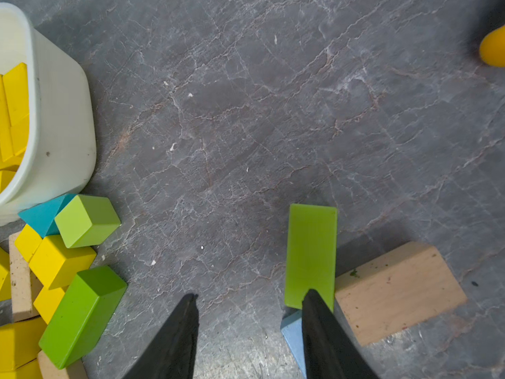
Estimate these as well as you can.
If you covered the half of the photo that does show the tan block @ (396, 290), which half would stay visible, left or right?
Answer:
Left.
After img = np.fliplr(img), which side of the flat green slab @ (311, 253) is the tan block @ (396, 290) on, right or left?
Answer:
Left.
